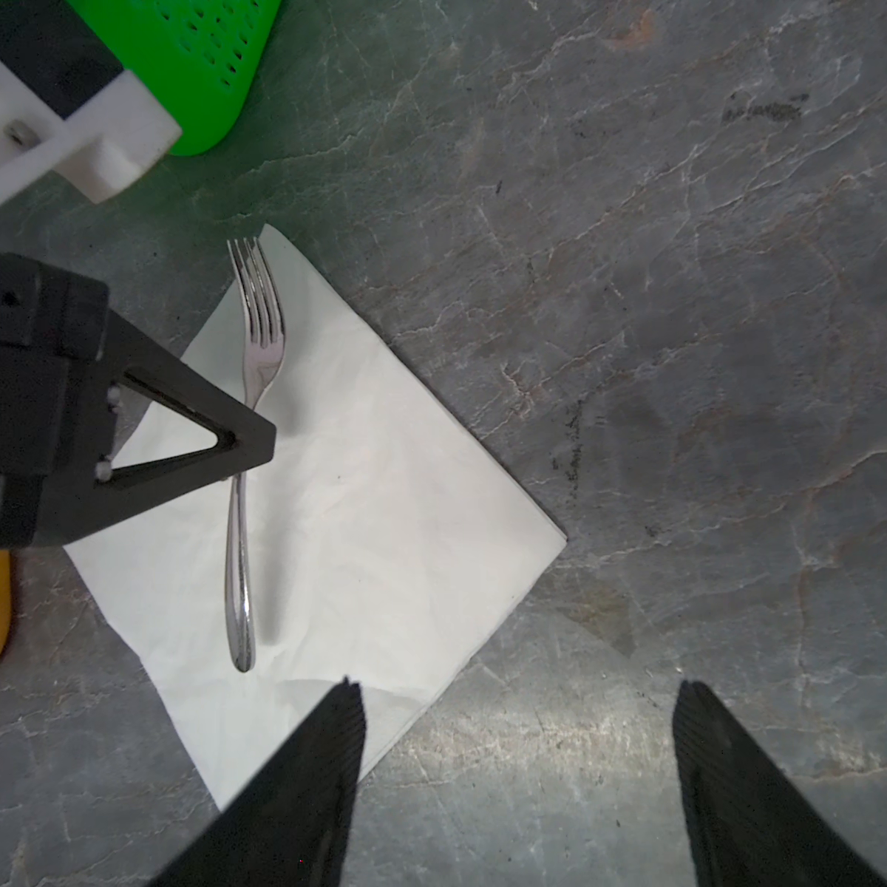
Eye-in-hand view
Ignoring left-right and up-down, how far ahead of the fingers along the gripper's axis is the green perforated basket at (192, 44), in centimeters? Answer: 20.9 centimeters
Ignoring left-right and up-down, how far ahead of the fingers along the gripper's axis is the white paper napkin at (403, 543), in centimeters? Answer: 10.4 centimeters
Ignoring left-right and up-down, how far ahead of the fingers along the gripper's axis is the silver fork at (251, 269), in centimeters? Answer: 19.0 centimeters
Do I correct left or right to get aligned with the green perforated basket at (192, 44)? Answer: left
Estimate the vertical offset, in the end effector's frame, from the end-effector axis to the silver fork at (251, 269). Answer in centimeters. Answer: 4.2 centimeters up
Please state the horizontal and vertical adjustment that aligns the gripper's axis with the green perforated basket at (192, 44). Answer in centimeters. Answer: 14.1 centimeters to the left, then 13.0 centimeters up
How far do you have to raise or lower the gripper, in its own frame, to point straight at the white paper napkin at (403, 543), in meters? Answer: 0.046 meters down
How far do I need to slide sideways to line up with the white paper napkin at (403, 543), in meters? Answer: 0.045 meters to the left
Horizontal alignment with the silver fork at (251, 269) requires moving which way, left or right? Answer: left
